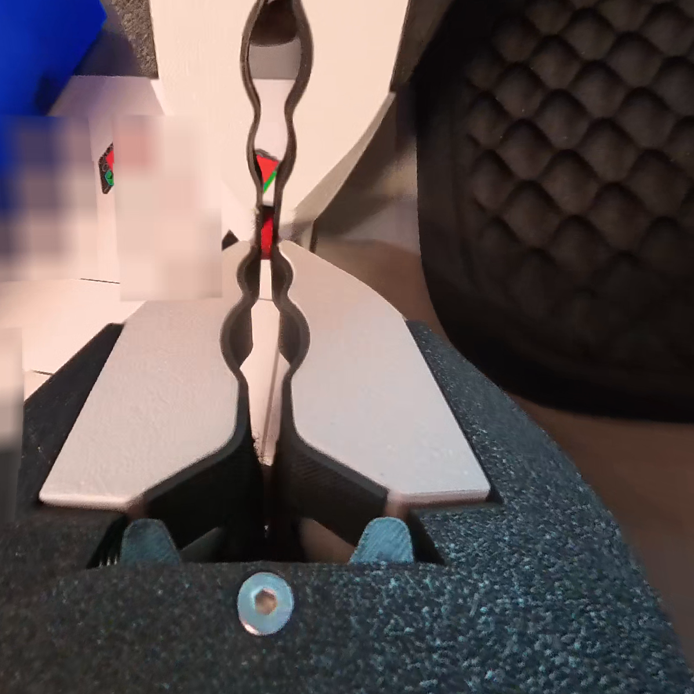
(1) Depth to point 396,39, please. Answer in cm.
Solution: I'd say 10.7 cm.
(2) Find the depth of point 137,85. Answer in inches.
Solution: Close to 6.8 in.
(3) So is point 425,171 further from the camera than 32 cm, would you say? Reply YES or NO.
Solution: NO.
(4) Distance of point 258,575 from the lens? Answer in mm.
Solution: It's 56 mm away.
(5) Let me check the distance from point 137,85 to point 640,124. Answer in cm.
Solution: Estimated: 18.4 cm.
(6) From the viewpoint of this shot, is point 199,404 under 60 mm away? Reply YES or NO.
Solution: NO.
